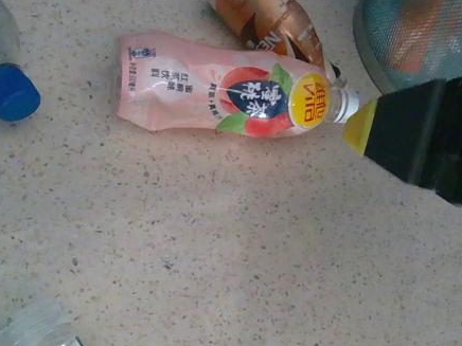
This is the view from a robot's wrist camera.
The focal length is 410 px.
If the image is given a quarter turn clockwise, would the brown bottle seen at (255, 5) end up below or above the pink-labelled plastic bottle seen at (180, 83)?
below
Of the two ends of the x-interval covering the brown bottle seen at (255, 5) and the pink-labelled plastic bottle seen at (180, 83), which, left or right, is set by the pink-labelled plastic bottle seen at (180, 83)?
left
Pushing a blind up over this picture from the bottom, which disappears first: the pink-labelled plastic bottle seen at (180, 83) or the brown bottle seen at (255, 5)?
the pink-labelled plastic bottle
